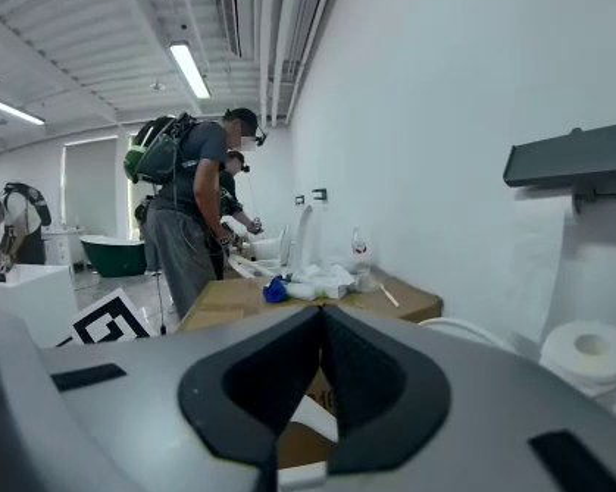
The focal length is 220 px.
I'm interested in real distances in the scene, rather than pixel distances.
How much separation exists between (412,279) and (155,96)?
12.170ft

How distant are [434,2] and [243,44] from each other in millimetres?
1953

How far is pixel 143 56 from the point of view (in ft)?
5.17

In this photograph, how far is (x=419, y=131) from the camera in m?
0.59

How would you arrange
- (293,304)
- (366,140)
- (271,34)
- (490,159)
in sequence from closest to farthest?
1. (490,159)
2. (293,304)
3. (366,140)
4. (271,34)

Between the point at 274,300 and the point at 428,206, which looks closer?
the point at 428,206

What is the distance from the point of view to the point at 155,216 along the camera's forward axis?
940 mm

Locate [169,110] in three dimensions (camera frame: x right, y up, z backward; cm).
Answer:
(-219.0, 195.4, -276.8)

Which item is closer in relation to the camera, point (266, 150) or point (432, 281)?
point (432, 281)

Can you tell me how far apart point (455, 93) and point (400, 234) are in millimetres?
526

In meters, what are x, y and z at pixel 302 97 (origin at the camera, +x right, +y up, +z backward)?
(-0.096, 1.667, -2.179)

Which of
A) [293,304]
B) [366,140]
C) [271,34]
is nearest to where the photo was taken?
[293,304]

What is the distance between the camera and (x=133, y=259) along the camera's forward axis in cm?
219.5

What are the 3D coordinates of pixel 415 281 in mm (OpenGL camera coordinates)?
(379, -137, -759)

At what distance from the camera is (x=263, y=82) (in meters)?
2.09

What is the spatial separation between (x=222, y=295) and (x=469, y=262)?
840mm

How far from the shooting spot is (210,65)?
1.99 meters

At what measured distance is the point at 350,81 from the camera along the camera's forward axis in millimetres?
994

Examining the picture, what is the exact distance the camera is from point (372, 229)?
41.03 inches

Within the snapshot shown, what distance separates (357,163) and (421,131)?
51.3 centimetres

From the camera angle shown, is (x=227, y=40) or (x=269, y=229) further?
(x=269, y=229)

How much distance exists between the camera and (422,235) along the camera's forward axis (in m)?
0.68

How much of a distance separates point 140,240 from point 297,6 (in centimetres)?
277.1
